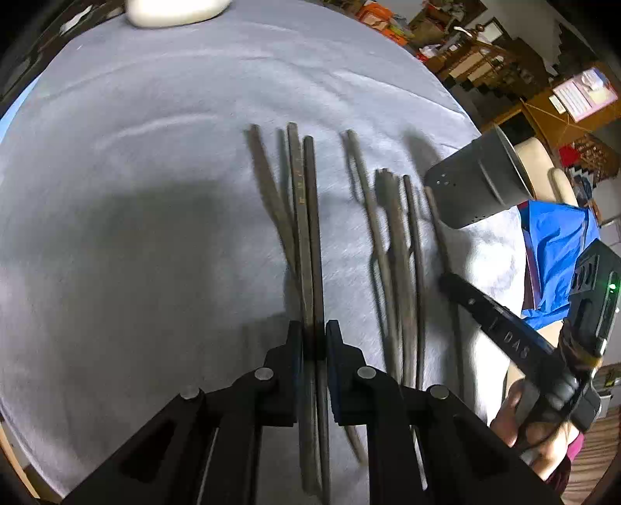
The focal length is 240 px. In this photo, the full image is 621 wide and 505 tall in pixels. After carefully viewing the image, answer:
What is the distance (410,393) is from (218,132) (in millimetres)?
179

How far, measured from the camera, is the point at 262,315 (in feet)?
0.41

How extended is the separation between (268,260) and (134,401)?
11.0 cm

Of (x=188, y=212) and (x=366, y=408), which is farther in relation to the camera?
(x=188, y=212)

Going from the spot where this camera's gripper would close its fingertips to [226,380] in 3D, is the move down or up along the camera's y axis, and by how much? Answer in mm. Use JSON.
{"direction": "down", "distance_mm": 24}

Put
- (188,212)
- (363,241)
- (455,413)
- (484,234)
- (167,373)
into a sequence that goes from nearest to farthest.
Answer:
(455,413) → (167,373) → (188,212) → (363,241) → (484,234)

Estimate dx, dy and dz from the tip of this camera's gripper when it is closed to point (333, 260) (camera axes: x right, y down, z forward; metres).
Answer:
(0.016, -0.039, 0.018)

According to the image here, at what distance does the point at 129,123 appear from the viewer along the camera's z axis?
109 millimetres

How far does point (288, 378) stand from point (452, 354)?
0.17 m

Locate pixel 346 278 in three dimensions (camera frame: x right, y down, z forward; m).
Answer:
(0.024, 0.008, 0.149)

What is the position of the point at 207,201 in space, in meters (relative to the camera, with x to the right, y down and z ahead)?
(-0.058, -0.037, 0.124)

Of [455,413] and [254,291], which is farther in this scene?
[254,291]

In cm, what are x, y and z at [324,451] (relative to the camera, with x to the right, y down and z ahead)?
(0.9, 10.9, 10.9)

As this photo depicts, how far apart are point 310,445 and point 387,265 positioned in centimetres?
12.8

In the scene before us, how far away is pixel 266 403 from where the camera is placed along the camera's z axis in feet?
0.22

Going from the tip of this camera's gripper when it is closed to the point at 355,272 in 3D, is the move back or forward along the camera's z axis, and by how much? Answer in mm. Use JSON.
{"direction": "forward", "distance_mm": 23}

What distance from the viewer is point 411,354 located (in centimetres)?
15.3

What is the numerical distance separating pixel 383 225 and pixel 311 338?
10.1 centimetres

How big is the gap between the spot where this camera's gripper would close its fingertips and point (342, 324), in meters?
0.02

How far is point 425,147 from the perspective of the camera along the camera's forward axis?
23.9 centimetres

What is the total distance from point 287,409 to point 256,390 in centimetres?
1.2

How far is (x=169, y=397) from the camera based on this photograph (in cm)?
9.2

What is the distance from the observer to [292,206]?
0.476 feet

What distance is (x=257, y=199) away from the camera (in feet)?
0.45

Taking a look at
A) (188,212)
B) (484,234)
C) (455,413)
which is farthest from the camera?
(484,234)

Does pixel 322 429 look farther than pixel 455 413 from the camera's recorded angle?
Yes

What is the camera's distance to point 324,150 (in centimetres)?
16.8
